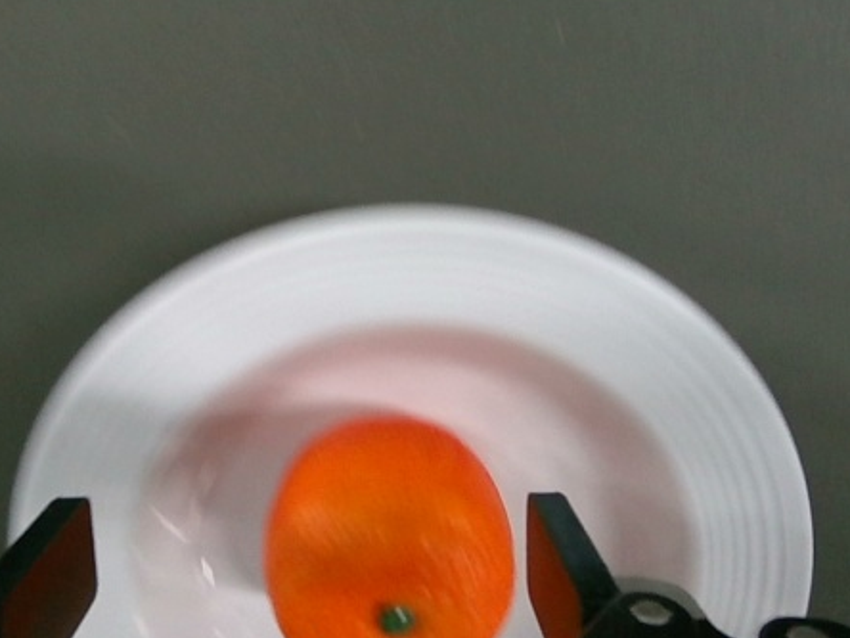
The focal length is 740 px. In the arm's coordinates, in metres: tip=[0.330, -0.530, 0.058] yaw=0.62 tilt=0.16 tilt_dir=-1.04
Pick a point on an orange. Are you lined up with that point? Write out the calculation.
Orange: pixel (389, 566)
Going straight down, the gripper lands at: (315, 523)
Offset right in the image ≈ 0.017 m
Offset up in the image ≈ -0.007 m
Image right, in the arm's axes = (cos(yaw), sin(yaw)) = (cos(0.62), sin(0.62)) = (0.814, 0.581)
Image up, in the arm's axes = (-sin(yaw), cos(yaw)) = (-0.581, 0.814)
Move = offset right × image right + offset up × image up = 0.017 × (0.814, 0.581) + (-0.007) × (-0.581, 0.814) = (0.018, 0.004) m
New position = tip + move = (0.330, -0.530) + (0.018, 0.004) = (0.348, -0.526) m
Length of the move = √(0.018² + 0.004²) = 0.018 m
Lined up (within 0.02 m)? 0.018 < 0.02, so yes
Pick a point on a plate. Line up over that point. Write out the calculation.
Plate: pixel (496, 326)
Going straight down, the gripper lands at: (315, 523)
Offset right in the image ≈ 0.046 m
Offset up in the image ≈ 0.036 m
Image right, in the arm's axes = (cos(yaw), sin(yaw)) = (cos(0.62), sin(0.62)) = (0.814, 0.581)
Image up, in the arm's axes = (-sin(yaw), cos(yaw)) = (-0.581, 0.814)
Move = offset right × image right + offset up × image up = 0.046 × (0.814, 0.581) + 0.036 × (-0.581, 0.814) = (0.017, 0.056) m
New position = tip + move = (0.330, -0.530) + (0.017, 0.056) = (0.347, -0.474) m
Length of the move = √(0.017² + 0.056²) = 0.059 m
Already lined up (within 0.02 m)? 0.059 ≥ 0.02, so no
